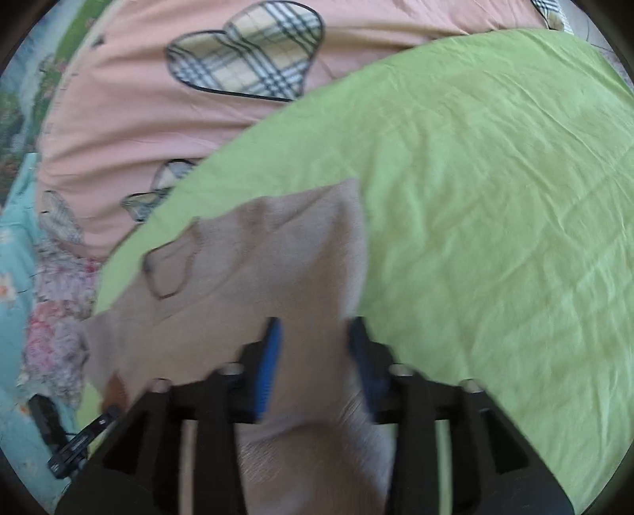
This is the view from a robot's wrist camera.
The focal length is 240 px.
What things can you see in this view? A brownish garment, green fabric, pink fabric with plaid hearts, blue floral fabric and black gripper jaws.
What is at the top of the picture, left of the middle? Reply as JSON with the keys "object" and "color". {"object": "fabric with plaid heart shapes", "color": "pink"}
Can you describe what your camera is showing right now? My open gripper is over a beige-brown garment lying on green fabric, with pink heart-patterned fabric and blue floral fabric beyond it.
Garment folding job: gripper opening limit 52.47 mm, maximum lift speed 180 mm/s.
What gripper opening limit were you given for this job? 52.47 mm
I need to know if the neckline @ 170,265 is closer than 7 inches to the camera. Yes or no? No.
